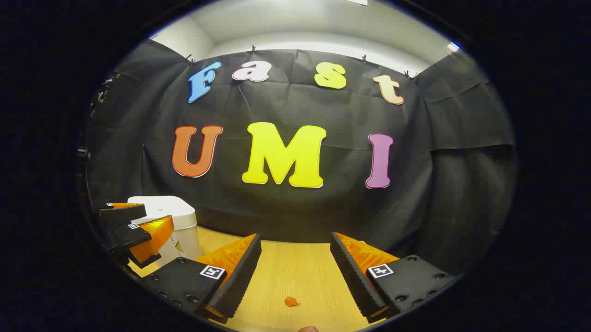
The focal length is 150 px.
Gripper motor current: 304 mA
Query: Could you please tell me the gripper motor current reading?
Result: The gripper motor current is 304 mA.
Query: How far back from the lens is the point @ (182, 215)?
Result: 10.7 inches
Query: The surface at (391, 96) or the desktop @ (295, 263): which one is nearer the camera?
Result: the desktop @ (295, 263)
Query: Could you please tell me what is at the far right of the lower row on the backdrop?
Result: It is a purple letter "I".
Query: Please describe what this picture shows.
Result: A fisheye view shows black and orange gripper jaws over a wooden table with a small orange-red piece on it, a white-lidded container to the left, and a black cloth backdrop with colourful letters spelling "Fast UMI".
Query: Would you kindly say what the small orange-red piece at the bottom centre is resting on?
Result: It is resting on a light wooden table.
